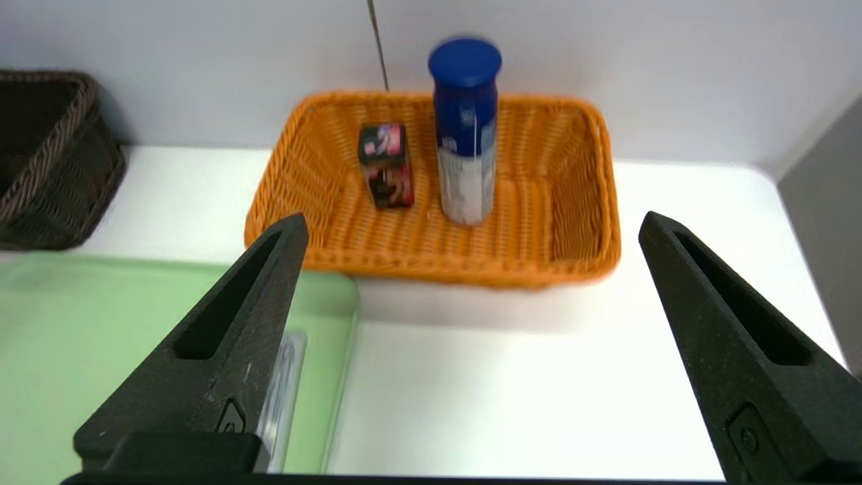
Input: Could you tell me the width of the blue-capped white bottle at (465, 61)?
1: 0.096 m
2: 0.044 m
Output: 2: 0.044 m
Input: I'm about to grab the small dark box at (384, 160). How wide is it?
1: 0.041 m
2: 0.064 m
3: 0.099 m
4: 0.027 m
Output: 1: 0.041 m
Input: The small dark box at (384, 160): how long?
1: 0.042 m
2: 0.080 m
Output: 2: 0.080 m
